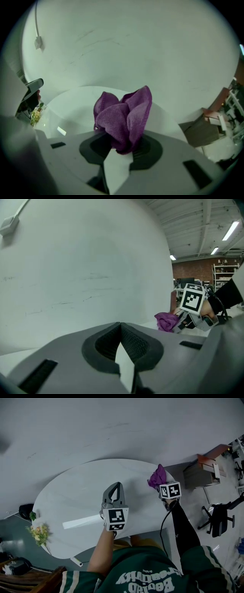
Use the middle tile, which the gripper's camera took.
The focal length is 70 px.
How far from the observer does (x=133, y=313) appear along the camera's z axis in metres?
0.459

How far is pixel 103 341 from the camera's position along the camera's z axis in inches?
2.80

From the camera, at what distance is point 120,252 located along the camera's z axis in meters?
0.349

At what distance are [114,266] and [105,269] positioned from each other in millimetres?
63

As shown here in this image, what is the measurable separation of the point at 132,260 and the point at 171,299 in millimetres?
1132

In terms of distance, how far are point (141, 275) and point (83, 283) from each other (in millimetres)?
398

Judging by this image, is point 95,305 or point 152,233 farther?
point 152,233

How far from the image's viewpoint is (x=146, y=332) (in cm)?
8.0

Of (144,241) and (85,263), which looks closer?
(85,263)

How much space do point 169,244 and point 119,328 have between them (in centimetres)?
381.4

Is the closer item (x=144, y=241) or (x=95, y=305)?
(x=95, y=305)

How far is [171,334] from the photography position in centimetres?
6.8

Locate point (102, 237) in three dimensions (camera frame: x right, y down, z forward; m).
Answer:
(-0.102, -0.313, 0.269)

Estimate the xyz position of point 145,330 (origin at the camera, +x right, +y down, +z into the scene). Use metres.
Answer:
(0.032, 0.046, 0.085)

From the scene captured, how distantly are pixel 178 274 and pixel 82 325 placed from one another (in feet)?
19.016

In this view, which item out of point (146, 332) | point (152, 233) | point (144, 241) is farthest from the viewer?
point (152, 233)

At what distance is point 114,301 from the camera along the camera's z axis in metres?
0.359

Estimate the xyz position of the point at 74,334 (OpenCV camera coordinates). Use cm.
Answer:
(-5.7, 4.9, 6.7)

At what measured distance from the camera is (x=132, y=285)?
1.411ft

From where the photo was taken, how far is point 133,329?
0.286ft

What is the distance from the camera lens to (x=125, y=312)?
0.411 meters

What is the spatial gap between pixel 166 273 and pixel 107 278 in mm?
918

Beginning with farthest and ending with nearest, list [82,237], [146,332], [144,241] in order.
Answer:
[144,241] → [82,237] → [146,332]
